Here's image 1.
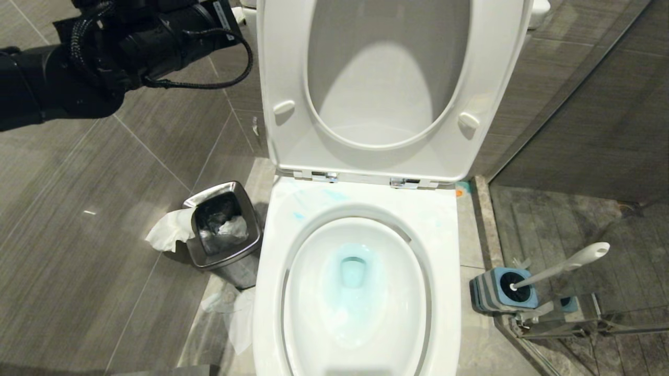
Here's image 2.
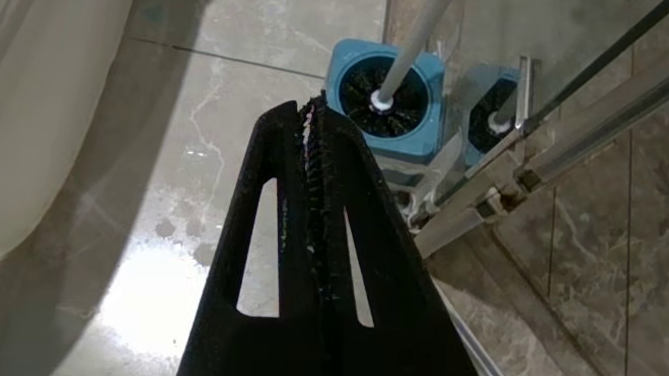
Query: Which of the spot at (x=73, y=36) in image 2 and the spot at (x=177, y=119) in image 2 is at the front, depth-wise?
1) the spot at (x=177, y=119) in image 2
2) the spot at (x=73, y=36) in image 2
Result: 2
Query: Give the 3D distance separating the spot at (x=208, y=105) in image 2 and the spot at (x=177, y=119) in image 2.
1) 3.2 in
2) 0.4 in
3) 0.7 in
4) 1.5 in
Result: 4
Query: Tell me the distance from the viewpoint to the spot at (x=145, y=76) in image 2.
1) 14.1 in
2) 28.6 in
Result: 2
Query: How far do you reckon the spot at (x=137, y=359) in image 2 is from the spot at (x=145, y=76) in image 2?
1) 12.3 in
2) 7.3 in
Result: 1
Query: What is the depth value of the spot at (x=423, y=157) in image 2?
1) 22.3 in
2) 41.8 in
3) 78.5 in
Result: 1
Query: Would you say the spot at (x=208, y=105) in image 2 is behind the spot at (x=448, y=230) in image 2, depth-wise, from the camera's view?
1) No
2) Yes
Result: 2
